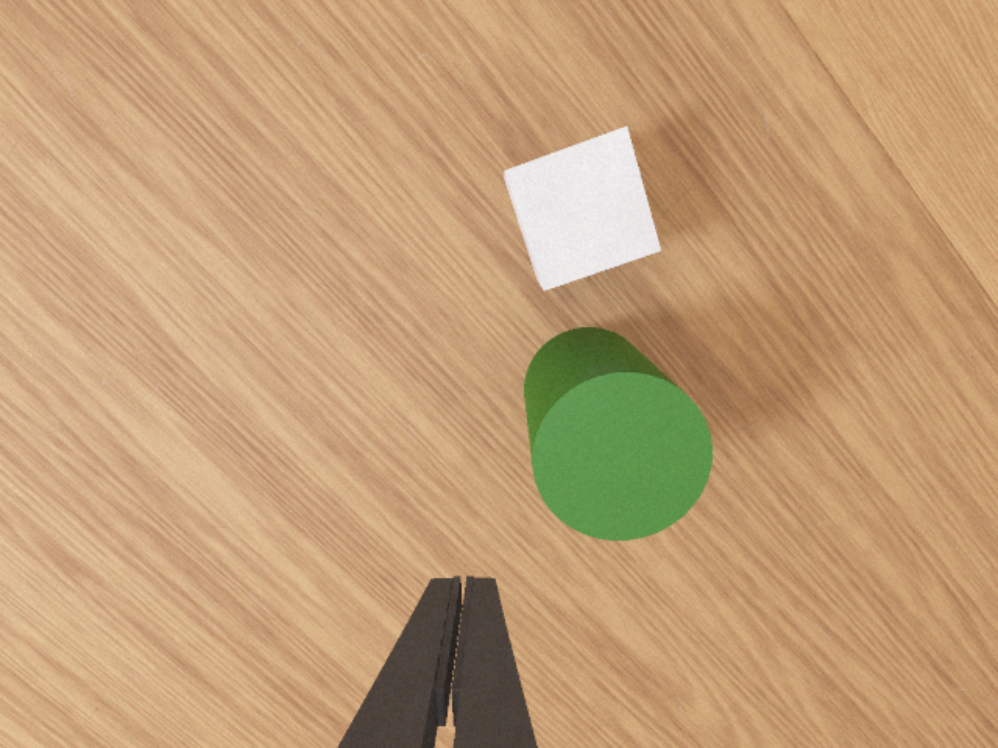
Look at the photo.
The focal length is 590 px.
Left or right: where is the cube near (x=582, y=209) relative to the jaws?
Right.
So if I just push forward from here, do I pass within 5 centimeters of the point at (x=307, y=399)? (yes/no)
No.
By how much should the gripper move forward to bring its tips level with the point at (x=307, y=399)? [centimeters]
16.1 centimeters.
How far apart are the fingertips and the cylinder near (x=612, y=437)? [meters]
0.089 meters.
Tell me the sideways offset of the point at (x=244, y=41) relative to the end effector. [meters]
Left 0.098 meters.
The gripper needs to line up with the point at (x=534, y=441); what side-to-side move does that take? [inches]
Right 0.6 inches.
